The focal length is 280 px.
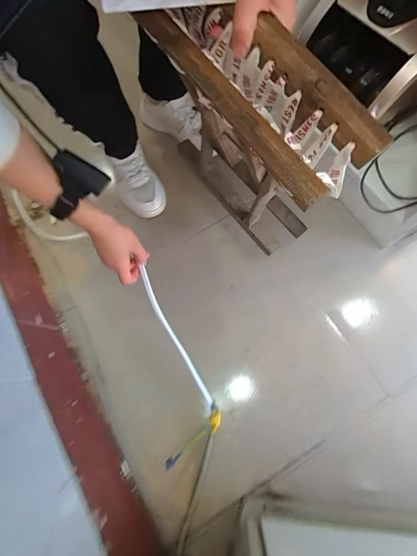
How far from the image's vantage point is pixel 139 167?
0.641 meters

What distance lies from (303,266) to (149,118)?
0.536 metres

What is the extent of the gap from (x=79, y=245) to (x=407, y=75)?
71.1 cm

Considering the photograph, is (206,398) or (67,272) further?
(67,272)

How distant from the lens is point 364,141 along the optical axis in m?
0.254

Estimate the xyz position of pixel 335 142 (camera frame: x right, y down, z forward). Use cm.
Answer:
(12.1, -12.9, 27.0)

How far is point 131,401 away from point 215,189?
17.83 inches

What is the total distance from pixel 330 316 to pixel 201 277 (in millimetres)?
288

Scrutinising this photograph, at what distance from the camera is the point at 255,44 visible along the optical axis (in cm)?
27.5

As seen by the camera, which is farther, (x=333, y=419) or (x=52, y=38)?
(x=333, y=419)

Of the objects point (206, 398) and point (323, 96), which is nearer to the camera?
point (323, 96)

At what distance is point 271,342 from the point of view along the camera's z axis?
58.6 centimetres

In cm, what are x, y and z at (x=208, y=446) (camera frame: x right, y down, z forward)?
(0.0, 31.0, 52.4)

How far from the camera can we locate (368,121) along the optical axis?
0.253 metres

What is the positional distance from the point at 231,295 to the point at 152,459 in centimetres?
34.8

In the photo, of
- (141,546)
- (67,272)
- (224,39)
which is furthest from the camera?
(67,272)

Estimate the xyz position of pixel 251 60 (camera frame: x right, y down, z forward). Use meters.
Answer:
(0.043, -0.219, 0.287)

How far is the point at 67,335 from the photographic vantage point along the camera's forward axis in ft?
1.980

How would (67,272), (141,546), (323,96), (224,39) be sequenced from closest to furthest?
1. (323,96)
2. (224,39)
3. (141,546)
4. (67,272)

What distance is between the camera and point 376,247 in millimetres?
609

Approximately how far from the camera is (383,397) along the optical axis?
0.532 m

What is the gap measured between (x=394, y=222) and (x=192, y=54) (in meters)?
0.477

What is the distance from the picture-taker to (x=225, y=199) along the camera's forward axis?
0.568m
